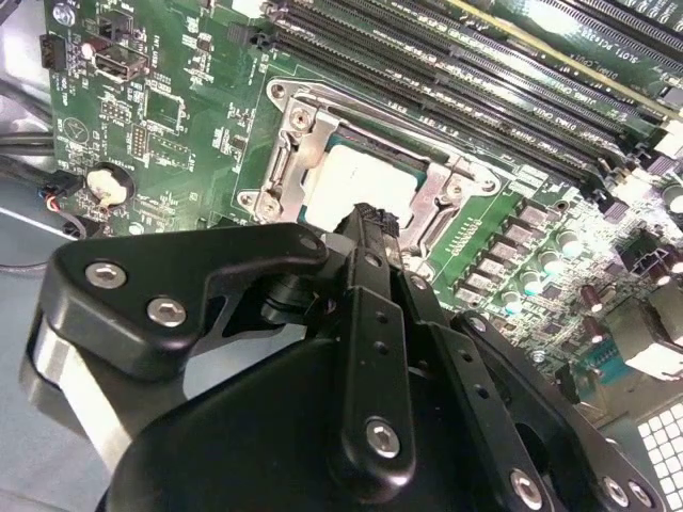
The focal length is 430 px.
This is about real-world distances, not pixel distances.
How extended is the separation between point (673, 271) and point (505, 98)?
0.337 feet

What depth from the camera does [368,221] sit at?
14.5 cm

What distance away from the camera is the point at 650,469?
18.6 centimetres

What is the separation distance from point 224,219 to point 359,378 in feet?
0.516

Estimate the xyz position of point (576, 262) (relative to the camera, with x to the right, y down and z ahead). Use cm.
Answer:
(10.9, 0.4, 19.3)

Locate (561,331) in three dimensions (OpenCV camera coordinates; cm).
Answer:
(11.6, 4.0, 22.0)

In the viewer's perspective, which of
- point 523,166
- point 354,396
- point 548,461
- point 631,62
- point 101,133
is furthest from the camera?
point 101,133

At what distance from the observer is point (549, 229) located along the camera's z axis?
0.607ft

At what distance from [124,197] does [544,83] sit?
191 millimetres

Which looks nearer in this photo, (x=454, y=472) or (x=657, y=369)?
(x=454, y=472)

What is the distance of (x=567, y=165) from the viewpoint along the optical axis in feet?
0.534

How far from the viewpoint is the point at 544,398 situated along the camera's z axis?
0.097 metres

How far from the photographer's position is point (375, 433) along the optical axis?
0.063 meters

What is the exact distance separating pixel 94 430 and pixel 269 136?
0.454 feet

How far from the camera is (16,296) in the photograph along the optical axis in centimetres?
19.4

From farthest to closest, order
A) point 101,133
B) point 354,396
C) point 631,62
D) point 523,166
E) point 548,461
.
1. point 101,133
2. point 523,166
3. point 631,62
4. point 548,461
5. point 354,396

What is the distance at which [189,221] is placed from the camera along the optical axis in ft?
0.711

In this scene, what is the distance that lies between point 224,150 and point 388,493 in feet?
0.533

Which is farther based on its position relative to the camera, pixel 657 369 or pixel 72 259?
pixel 657 369

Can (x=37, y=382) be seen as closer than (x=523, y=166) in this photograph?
Yes

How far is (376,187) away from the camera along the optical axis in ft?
0.584

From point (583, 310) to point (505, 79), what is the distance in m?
0.125

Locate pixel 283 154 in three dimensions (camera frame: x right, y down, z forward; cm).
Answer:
(-2.3, -4.2, 17.7)
